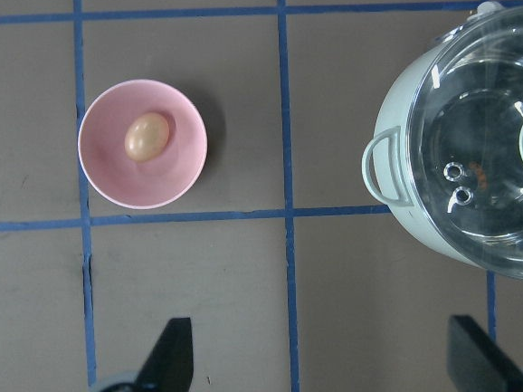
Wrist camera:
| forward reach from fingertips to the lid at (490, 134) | 24.1 cm |
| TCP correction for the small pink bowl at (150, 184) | Left by 17.1 cm, up by 1.2 cm |
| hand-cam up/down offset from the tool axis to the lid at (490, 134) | Up by 7.2 cm |
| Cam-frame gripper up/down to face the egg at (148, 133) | Up |
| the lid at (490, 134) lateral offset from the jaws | Right by 18.1 cm |
